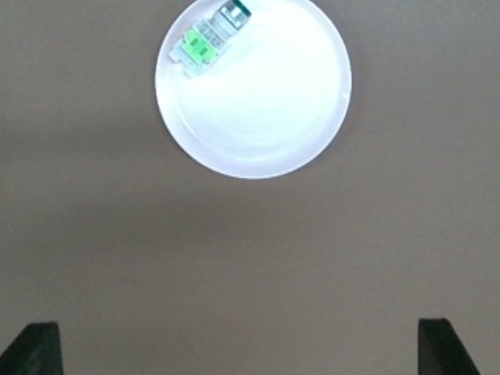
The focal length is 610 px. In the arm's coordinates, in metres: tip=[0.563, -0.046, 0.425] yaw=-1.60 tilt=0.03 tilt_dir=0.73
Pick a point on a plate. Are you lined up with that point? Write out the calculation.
Plate: at (253, 117)
Spot straight below the gripper: (274, 131)
Error right in the image ≈ -0.019 m
Error up in the image ≈ 0.014 m
Image right, in the arm's axes = (cos(yaw), sin(yaw)) = (cos(-1.60), sin(-1.60)) = (-0.029, -1.000)
Image up, in the arm's axes = (-sin(yaw), cos(yaw)) = (1.000, -0.029)
Move = error right * image right + error up * image up = -0.019 * (-0.029, -1.000) + 0.014 * (1.000, -0.029) = (0.015, 0.019) m
New position = tip + move = (0.563, -0.046) + (0.015, 0.019) = (0.578, -0.027) m
Distance to move = sqrt(0.015^2 + 0.019^2) = 0.024 m
Lined up (within 0.02 m)? 0.024 >= 0.02, so no
